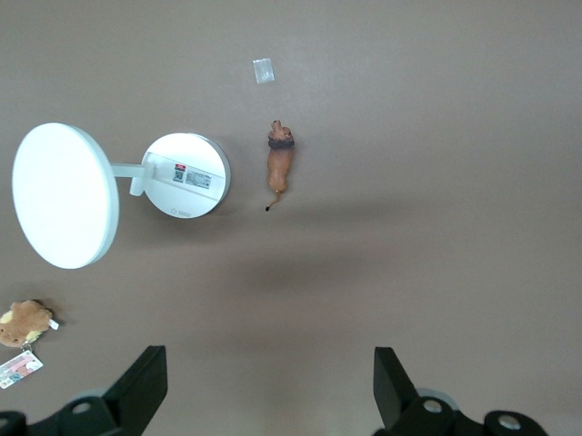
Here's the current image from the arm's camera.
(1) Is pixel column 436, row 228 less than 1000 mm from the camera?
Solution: Yep.
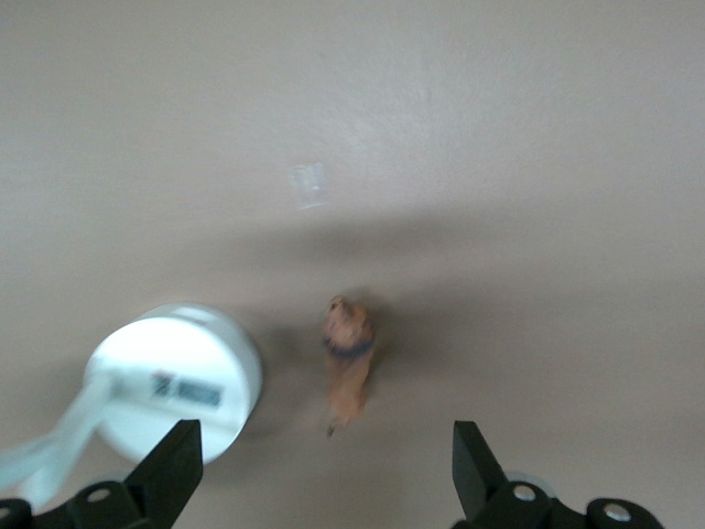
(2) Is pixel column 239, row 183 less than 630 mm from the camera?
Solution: Yep.
